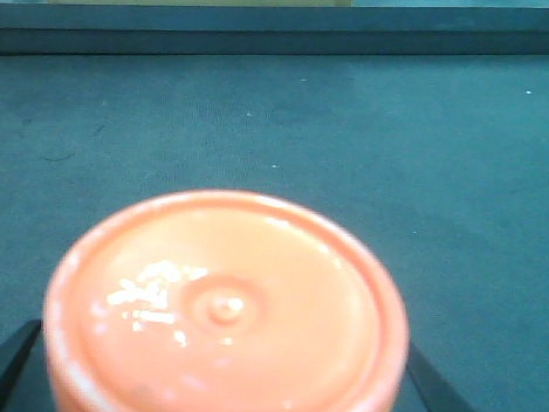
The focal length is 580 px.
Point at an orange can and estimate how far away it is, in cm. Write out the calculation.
Position in the image: (227, 332)
Opposite edges: (47, 344), (406, 344)
Size in pixels = 406 - 47 = 359 px
True size ~ 5.0 cm
Depth = focal length * true size / size in pixels = 580 * 5.0 / 359 = 8.1 cm
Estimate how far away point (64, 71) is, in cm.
85.6
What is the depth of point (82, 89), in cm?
81.6
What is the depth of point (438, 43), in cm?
89.3
